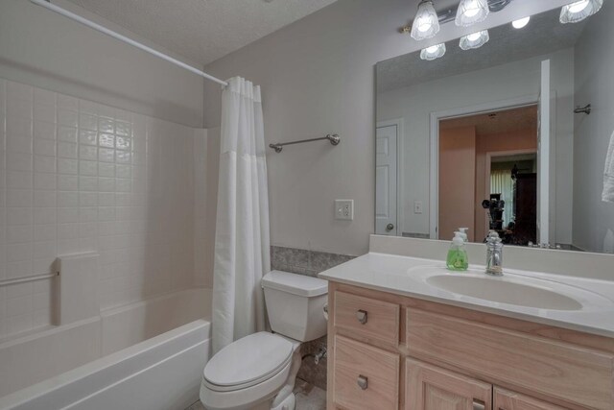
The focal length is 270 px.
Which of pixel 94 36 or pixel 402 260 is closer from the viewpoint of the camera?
pixel 402 260

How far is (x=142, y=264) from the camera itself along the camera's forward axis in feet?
6.41

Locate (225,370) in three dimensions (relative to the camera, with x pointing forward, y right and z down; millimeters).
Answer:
(1137, -345, 702)

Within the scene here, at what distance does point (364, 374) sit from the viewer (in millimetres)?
938

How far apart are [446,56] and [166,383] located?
81.9 inches

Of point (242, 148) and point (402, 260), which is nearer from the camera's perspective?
point (402, 260)

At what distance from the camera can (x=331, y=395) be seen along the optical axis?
40.1 inches

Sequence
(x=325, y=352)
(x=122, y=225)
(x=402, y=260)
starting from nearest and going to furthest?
(x=402, y=260)
(x=325, y=352)
(x=122, y=225)

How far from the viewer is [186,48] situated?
2074 millimetres

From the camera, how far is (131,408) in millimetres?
1168

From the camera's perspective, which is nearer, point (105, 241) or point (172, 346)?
point (172, 346)

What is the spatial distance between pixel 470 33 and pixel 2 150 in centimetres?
237

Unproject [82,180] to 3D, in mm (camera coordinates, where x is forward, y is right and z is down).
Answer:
(1655, -1393, -149)

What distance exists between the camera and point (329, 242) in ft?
5.28

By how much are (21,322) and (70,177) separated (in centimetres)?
82

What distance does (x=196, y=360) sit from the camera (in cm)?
146

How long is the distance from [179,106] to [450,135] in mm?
2027

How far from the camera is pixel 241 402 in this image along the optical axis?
1.05 meters

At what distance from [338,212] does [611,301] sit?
3.54 ft

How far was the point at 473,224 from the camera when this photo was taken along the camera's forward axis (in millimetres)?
1215

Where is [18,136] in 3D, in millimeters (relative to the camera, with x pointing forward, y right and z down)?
(1431, -1543, -365)

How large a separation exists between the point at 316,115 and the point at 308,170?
34 cm

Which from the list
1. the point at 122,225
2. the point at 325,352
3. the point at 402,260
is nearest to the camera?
the point at 402,260
